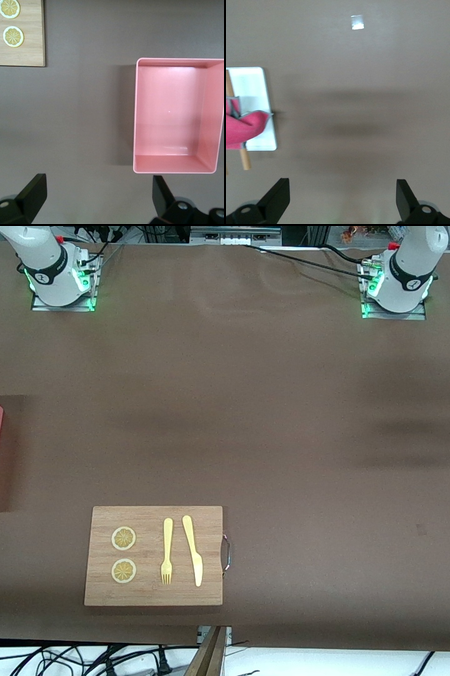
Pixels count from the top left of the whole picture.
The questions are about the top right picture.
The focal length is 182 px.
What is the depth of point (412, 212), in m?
0.104
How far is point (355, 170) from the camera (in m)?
0.560
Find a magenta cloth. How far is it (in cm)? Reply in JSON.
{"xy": [228, 125], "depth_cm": 36.3}
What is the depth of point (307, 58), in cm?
46.2
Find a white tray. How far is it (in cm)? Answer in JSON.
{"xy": [253, 91], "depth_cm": 48.6}
